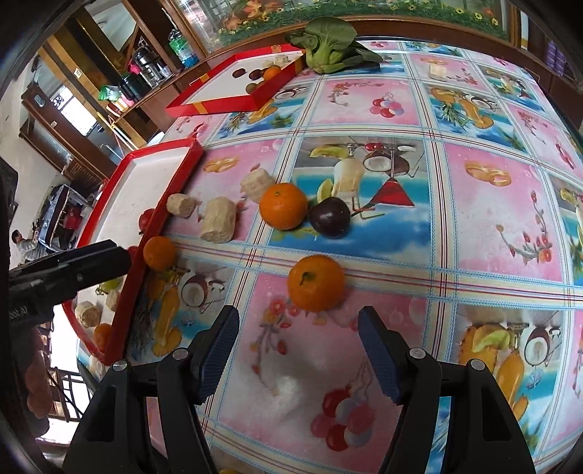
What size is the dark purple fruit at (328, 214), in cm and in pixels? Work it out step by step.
True span ≈ 2.8 cm
Edges: (321, 201), (341, 237)
Span in the image = √((341 - 321)² + (237 - 201)²) = 41 px
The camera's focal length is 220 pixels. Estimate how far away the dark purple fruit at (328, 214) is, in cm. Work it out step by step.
Distance = focal length × true span / span in the image = 220 × 2.8 / 41 = 15.0 cm
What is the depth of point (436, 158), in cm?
16.2
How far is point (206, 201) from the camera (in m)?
0.22
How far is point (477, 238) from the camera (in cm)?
12.7
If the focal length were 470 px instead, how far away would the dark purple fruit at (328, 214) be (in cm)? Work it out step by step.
Distance = focal length × true span / span in the image = 470 × 2.8 / 41 = 32.1 cm
